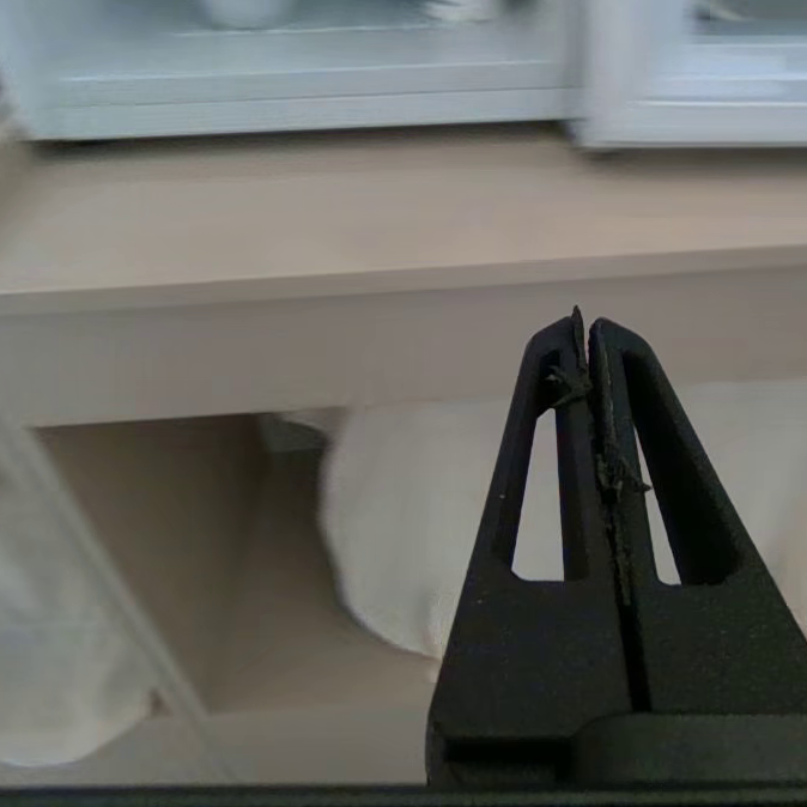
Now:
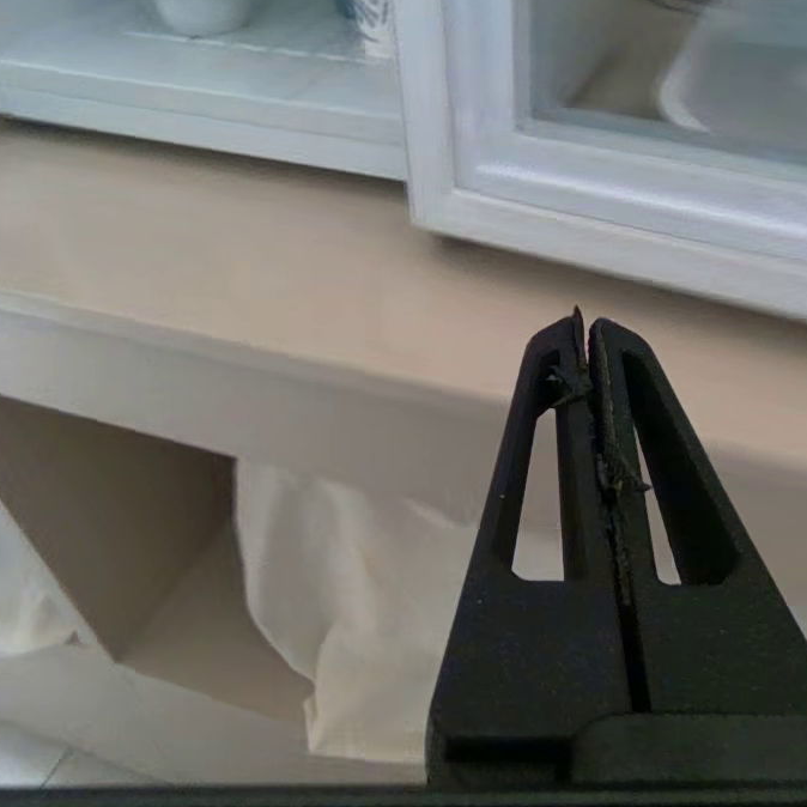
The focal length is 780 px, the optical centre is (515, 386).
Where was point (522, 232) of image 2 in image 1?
[703, 123]
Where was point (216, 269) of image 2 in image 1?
[431, 216]
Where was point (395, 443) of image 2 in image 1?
[651, 314]
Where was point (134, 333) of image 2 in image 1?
[401, 280]
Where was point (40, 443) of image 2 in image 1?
[125, 490]
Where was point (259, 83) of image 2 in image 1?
[368, 56]
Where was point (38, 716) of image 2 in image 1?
out of view
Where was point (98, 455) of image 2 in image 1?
[163, 496]
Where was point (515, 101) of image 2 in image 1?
[698, 14]
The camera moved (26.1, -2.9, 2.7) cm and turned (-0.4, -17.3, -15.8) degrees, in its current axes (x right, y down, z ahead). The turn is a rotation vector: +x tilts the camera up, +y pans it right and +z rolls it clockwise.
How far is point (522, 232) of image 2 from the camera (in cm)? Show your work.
In image 1: (703, 123)
Lens distortion: small
With the camera's turn undone = (703, 123) rotated by (0.4, 17.3, 15.8) degrees = (1059, 184)
Parallax in x = 1059 - 522 = 537 px
Pixels from centre = 1059 - 515 = 544 px
Depth = (focal length · move right - pixels from centre · move ahead) / parallax = (780 · 26.1 - 544 · 2.7) / 537 = (20358 - 1468.8) / 537 = 18889.2 / 537 = 35.2 cm
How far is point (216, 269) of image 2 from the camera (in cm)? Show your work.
In image 1: (431, 216)
Lens distortion: small
With the camera's turn undone = (431, 216) rotated by (0.4, 17.3, 15.8) degrees = (718, 223)
Parallax in x = 718 - 216 = 502 px
Pixels from centre = 718 - 515 = 203 px
Depth = (focal length · move right - pixels from centre · move ahead) / parallax = (780 · 26.1 - 203 · 2.7) / 502 = (20358 - 548.1) / 502 = 19809.9 / 502 = 39.5 cm
